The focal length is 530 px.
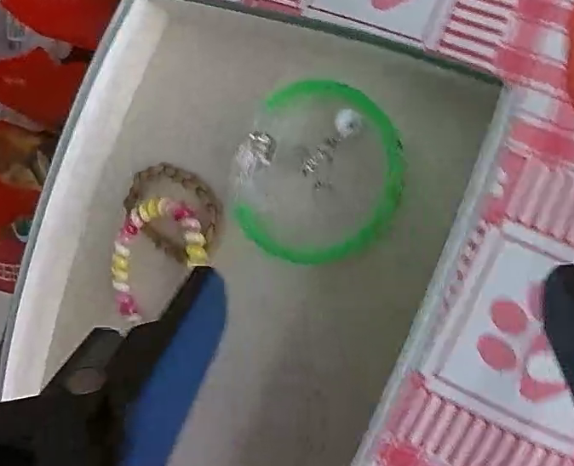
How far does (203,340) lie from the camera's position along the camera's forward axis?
0.110 m

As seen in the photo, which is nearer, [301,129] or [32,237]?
[301,129]

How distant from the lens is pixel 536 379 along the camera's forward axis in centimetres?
17.6

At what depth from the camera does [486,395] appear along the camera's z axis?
0.185 meters

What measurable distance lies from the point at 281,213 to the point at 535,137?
111 mm

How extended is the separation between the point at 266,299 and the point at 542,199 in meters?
0.123

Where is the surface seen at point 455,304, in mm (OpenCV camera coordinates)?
(64, 29, 195)

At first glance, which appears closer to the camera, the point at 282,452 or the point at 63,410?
the point at 63,410

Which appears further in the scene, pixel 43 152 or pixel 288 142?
pixel 43 152

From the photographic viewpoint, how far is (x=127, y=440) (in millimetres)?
78

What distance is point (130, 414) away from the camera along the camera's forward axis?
0.080m

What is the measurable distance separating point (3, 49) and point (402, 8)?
1.847ft

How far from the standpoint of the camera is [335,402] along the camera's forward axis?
21.2 centimetres

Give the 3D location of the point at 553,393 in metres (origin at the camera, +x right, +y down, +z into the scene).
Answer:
(0.096, 0.064, 0.172)

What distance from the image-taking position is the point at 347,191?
21.4 cm

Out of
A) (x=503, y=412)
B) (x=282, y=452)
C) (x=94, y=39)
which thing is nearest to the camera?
(x=503, y=412)

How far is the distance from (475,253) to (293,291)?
3.06 inches

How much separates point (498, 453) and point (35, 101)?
0.470 metres

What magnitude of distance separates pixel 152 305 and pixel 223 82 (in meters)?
0.118

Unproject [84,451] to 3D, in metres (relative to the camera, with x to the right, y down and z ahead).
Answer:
(-0.031, 0.034, 0.070)

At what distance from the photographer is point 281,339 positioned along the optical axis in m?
0.226

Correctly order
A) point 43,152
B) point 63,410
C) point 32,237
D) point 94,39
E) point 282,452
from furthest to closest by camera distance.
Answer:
point 43,152 → point 94,39 → point 32,237 → point 282,452 → point 63,410

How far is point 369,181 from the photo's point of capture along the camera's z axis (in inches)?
8.23
